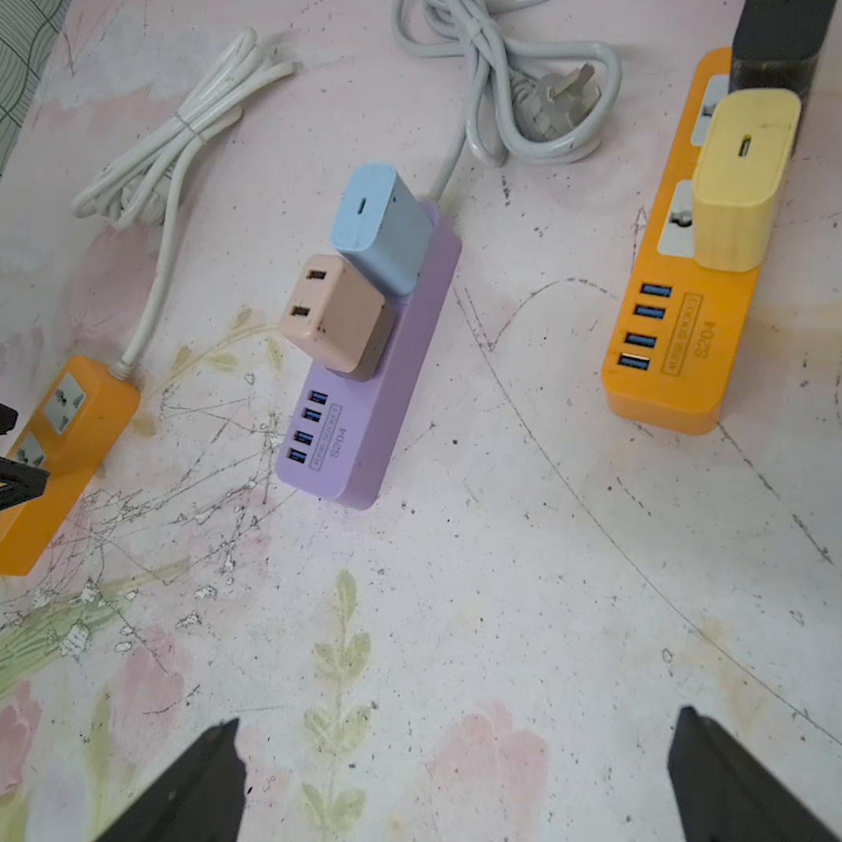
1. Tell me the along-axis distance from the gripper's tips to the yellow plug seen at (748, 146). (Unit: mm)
149 mm
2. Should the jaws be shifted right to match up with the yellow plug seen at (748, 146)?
Yes
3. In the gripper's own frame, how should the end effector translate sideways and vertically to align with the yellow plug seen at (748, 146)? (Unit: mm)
102 mm to the right, then 93 mm up
